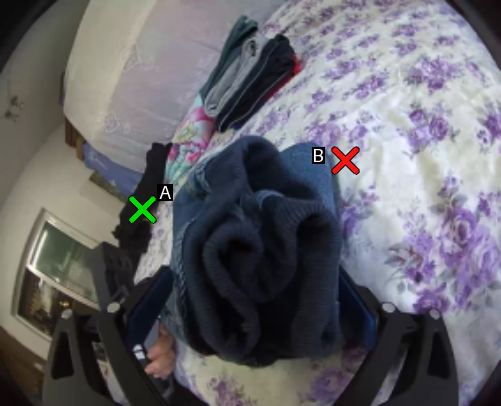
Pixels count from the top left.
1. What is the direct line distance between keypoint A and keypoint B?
around 92.2 cm
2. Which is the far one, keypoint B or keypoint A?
keypoint A
